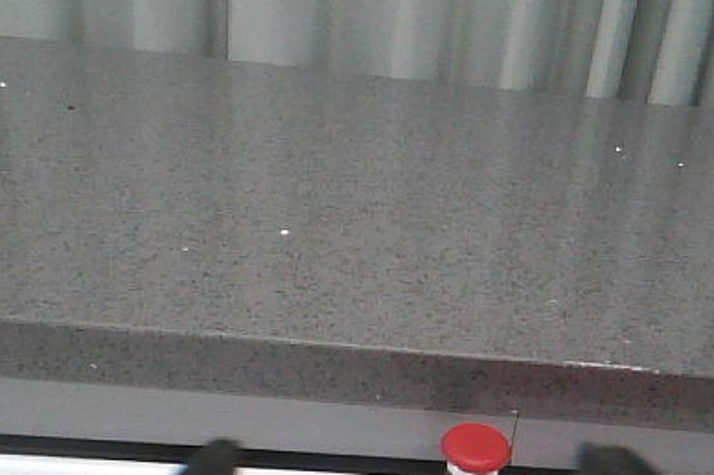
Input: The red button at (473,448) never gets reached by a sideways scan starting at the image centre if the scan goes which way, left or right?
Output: left
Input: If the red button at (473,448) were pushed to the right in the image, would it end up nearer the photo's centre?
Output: no
